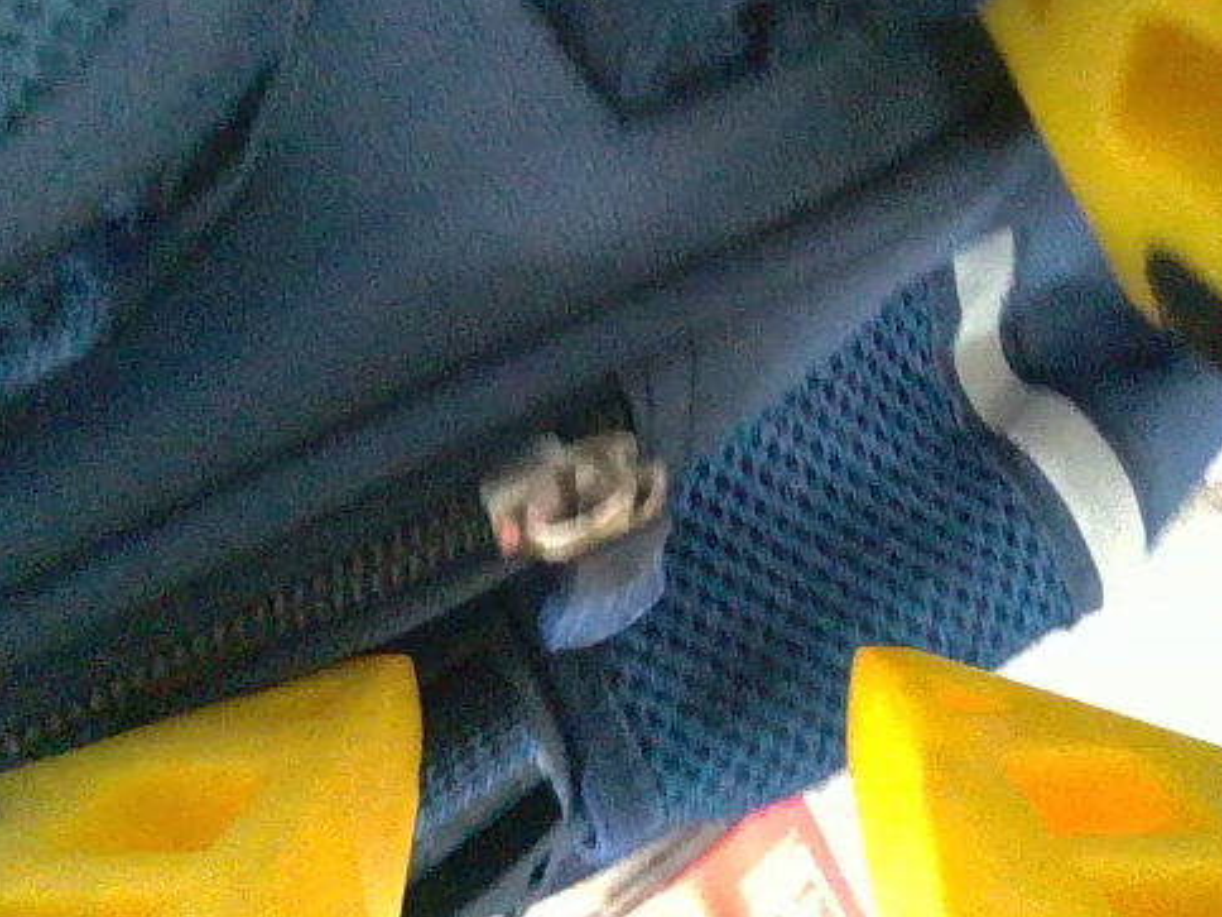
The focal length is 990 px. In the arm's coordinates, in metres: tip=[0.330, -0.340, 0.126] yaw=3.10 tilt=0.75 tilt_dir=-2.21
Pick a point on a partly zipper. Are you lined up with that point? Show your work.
Partly zipper: pixel (566, 498)
Where the gripper would land if it went straight down: (573, 684)
Error right in the image ≈ -0.012 m
Error up in the image ≈ 0.021 m
Image right, in the arm's axes = (cos(yaw), sin(yaw)) = (cos(3.10), sin(3.10)) = (-0.999, 0.042)
Image up, in the arm's axes = (-sin(yaw), cos(yaw)) = (-0.042, -0.999)
Move = error right × image right + error up × image up = -0.012 × (-0.999, 0.042) + 0.021 × (-0.042, -0.999) = (0.011, -0.021) m
Goal = tip + move = (0.330, -0.340) + (0.011, -0.021) = (0.341, -0.361) m
Distance to move = √(0.011² + (-0.021)²) = 0.024 m
Lined up (within 0.02 m)? 0.024 ≥ 0.02, so no
